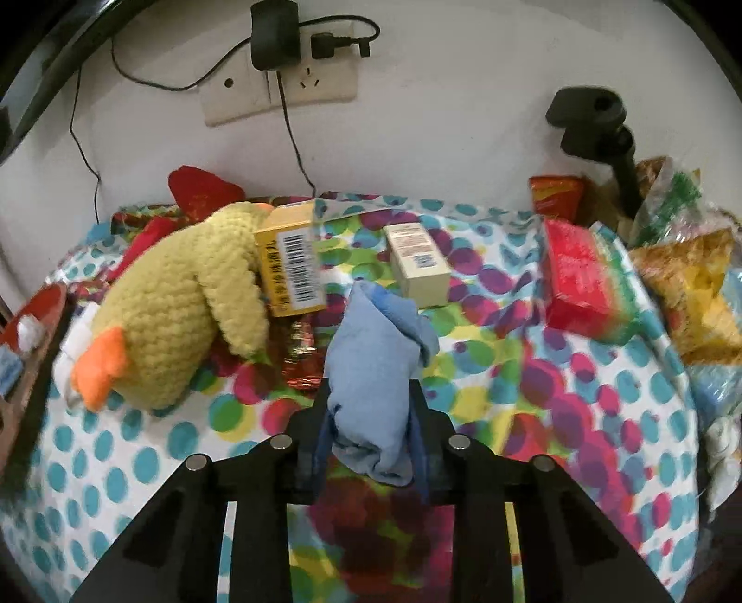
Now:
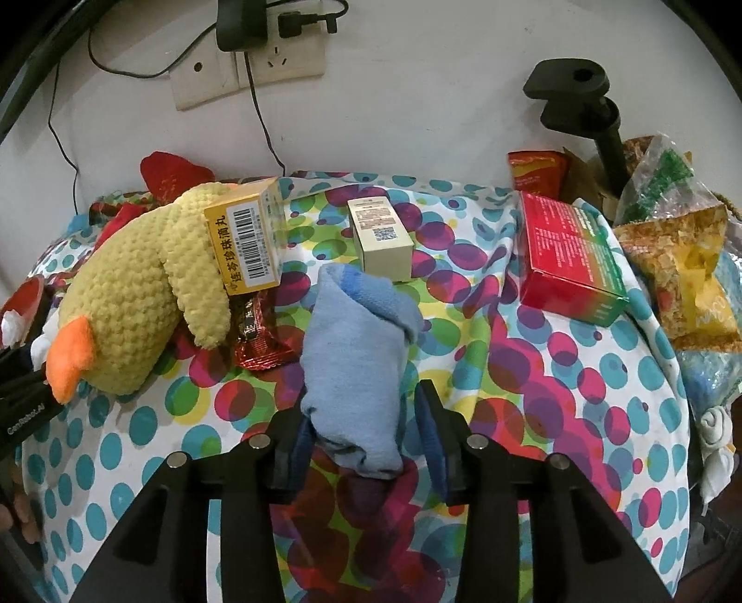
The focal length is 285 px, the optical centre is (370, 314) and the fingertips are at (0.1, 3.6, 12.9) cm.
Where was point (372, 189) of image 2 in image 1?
[405, 214]
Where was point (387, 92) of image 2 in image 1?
[416, 116]
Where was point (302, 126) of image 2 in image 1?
[333, 148]
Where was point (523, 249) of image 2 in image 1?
[546, 274]
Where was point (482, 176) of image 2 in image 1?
[504, 199]
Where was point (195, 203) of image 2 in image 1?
[226, 221]
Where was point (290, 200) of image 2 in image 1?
[323, 222]
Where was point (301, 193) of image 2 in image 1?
[334, 215]
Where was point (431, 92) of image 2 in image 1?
[458, 116]
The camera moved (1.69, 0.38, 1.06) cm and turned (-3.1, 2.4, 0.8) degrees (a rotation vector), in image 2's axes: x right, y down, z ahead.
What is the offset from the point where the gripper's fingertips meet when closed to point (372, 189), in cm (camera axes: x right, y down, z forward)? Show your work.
Match in image 1: (405, 214)
Lens distortion: too large to triangulate
Depth by eye ≈ 21.7 cm
Right of the camera ≈ 0.1 cm
Down from the camera ≈ -10.3 cm
From the fingertips = (right, down, depth) − fingertips = (0.1, -10.3, 21.7) − (0.1, 3.6, 12.9) = (0.0, -13.9, 8.8) cm
If I closed now, would that point be between the fingertips? no
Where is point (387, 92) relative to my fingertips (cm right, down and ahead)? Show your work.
Match in image 1: (416, 116)
Lens distortion: too large to triangulate
Depth by eye ≈ 20.9 cm
Right of the camera ≈ 1.6 cm
Down from the camera ≈ -21.1 cm
From the fingertips = (right, down, depth) − fingertips = (1.6, -21.1, 20.9) − (0.1, 3.6, 12.9) = (1.5, -24.7, 8.0) cm
If I closed now, would that point be between the fingertips? no
